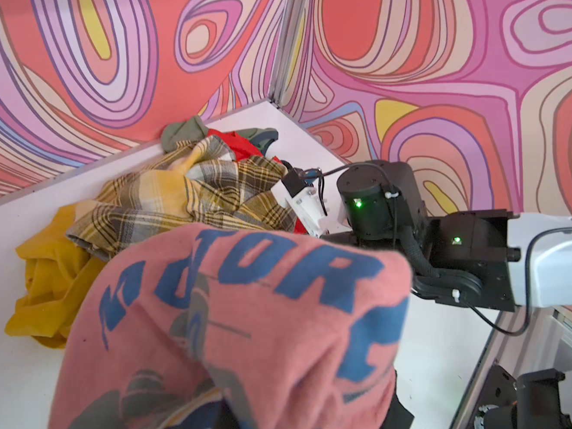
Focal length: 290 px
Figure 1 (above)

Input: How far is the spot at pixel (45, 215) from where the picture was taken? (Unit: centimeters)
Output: About 47.1 cm from the camera.
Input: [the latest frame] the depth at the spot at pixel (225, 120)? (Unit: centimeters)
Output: Roughly 74.8 cm.
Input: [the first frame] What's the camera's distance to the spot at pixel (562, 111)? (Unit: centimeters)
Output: That's 48.7 cm.
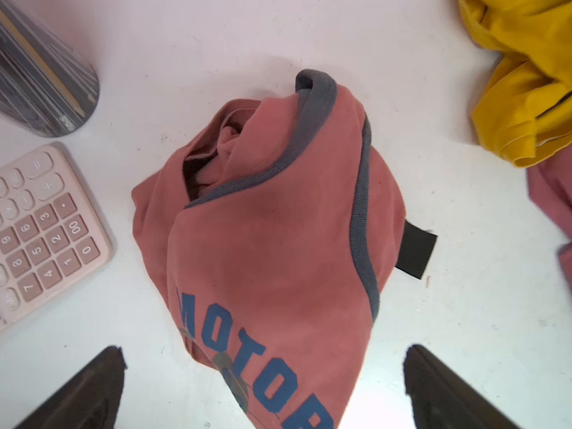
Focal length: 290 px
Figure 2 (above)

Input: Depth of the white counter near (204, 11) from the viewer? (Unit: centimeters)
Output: It's 27.8 cm away.
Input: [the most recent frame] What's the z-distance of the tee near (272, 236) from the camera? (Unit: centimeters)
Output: 16.8 cm or so.
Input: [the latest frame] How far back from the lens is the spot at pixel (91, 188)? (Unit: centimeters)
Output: The spot at pixel (91, 188) sits about 25.4 cm away.
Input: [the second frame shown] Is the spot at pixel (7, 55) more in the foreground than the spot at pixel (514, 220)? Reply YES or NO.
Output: YES.
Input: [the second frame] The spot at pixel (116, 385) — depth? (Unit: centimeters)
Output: Close to 9.1 cm.
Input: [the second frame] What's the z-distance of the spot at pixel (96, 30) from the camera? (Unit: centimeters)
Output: Approximately 27.1 cm.
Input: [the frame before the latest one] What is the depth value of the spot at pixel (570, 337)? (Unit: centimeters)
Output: 59.8 cm, roughly.
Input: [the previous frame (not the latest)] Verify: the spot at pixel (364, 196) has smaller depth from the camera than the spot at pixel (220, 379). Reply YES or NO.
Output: NO.
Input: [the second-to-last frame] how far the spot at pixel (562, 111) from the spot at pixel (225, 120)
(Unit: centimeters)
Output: About 65.2 cm apart.
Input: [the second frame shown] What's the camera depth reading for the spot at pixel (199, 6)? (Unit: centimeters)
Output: Roughly 27.9 cm from the viewpoint.
